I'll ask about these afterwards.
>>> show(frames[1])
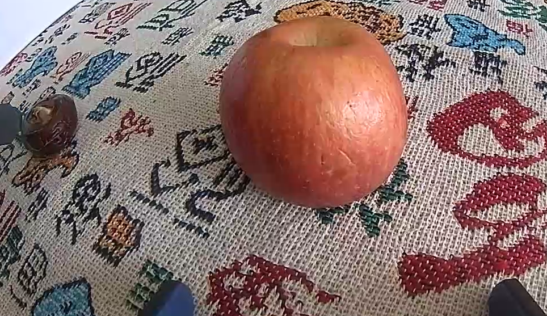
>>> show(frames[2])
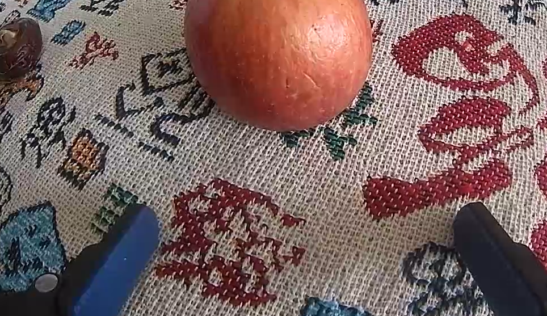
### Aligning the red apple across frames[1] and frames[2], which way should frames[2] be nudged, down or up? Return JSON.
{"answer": "down"}

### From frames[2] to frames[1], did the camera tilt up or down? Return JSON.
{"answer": "up"}

